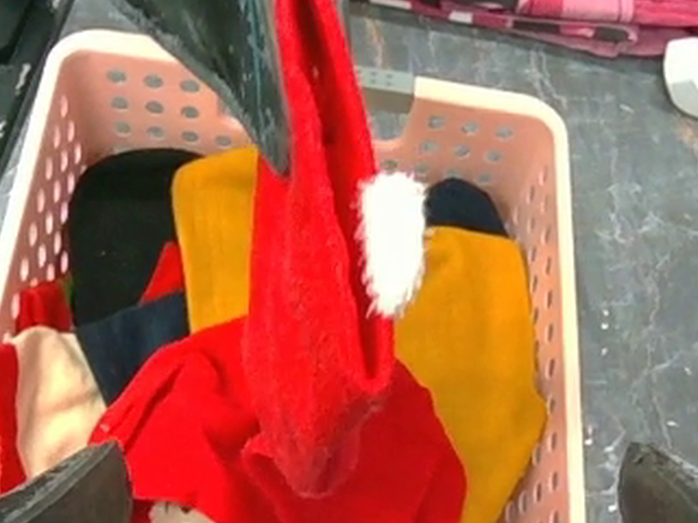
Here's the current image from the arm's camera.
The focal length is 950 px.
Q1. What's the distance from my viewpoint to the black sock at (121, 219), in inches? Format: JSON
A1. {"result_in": 15.6}

